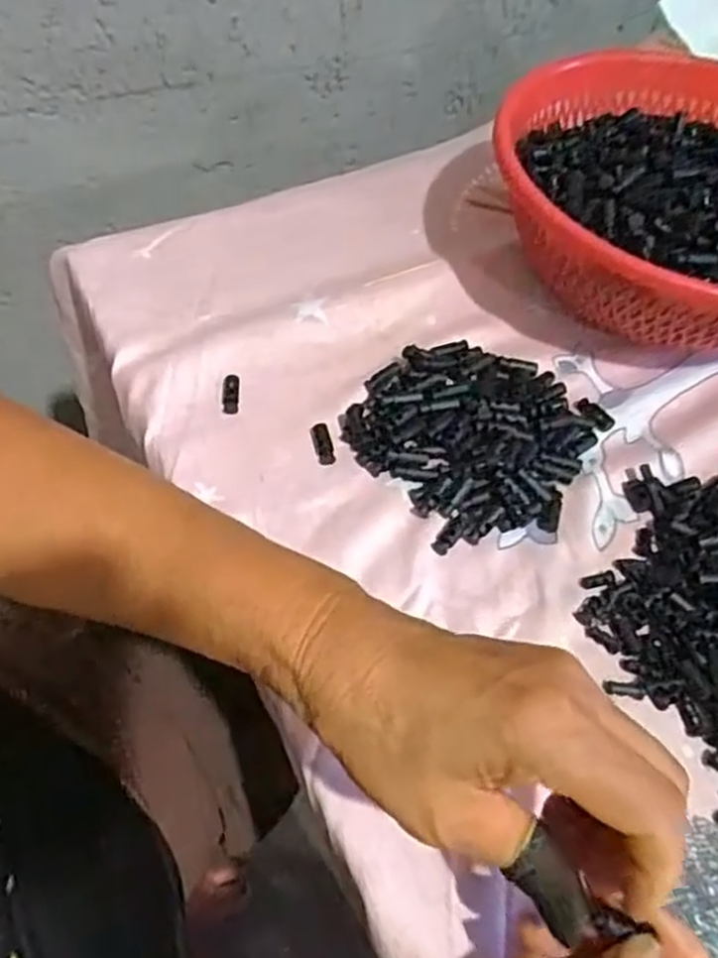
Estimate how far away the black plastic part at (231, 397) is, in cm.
44.2
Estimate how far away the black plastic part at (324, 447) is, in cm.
42.5
